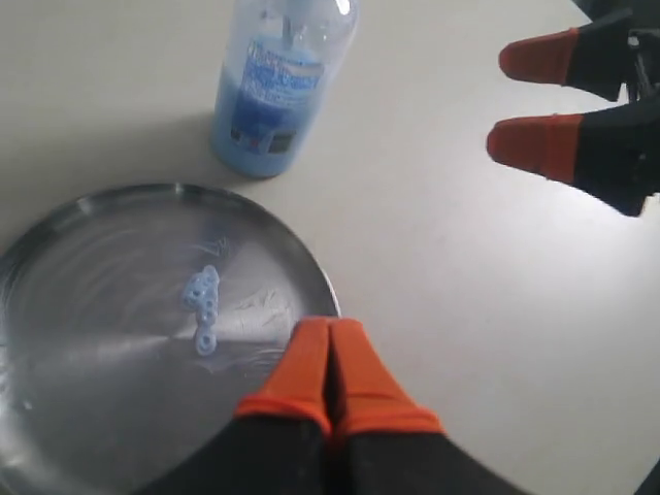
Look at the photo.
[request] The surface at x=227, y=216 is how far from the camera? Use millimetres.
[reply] Roughly 432 mm
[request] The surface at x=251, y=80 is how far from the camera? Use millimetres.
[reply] Roughly 372 mm
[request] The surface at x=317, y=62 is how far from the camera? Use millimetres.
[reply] Roughly 354 mm
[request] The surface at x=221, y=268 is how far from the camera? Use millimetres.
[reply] Roughly 411 mm
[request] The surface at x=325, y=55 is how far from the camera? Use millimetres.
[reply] Roughly 354 mm
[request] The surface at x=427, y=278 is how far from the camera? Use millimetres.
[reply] Roughly 474 mm
